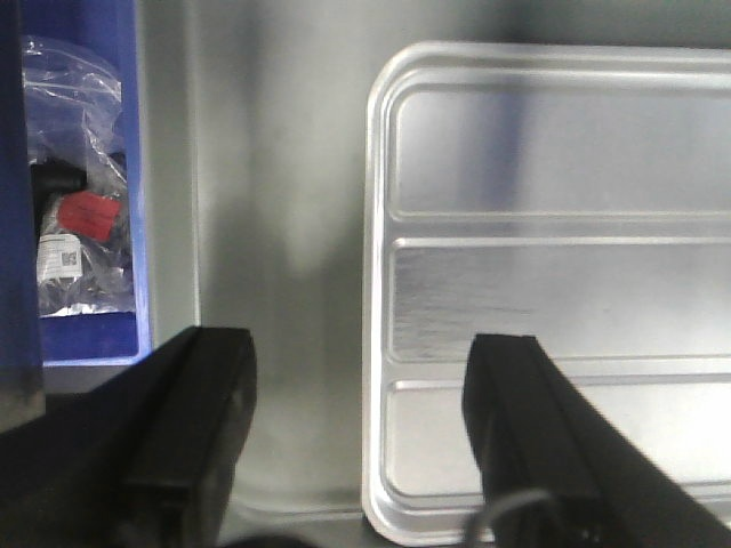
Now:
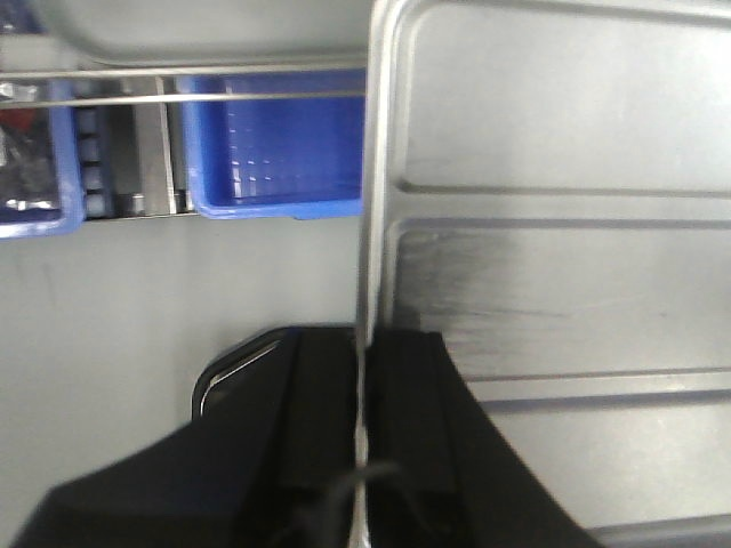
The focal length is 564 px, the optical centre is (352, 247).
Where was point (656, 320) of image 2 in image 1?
[587, 316]
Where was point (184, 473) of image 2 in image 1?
on the gripper
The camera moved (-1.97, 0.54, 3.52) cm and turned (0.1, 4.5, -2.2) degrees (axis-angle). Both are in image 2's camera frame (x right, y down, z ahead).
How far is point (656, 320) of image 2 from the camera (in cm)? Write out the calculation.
Match in image 1: (587, 316)
Lens distortion: small
Corrected for the turn = (587, 316) rotated by (-0.1, -4.5, 2.2) degrees = (534, 323)
Shift in x = 534 - 656 = -122 px
Pixels from centre = 534 - 352 = 182 px
Depth = (focal length · move right - pixels from centre · move ahead) / shift = (564 · (-1.97) - 182 · 3.52) / (-122) = (-1111.08 - 640.64) / (-122) = -1751.72 / (-122) = 14.4 cm
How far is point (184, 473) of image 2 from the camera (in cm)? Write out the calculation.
Match in image 1: it moves with the camera, so can't triangulate
Depth ≈ 6.4 cm
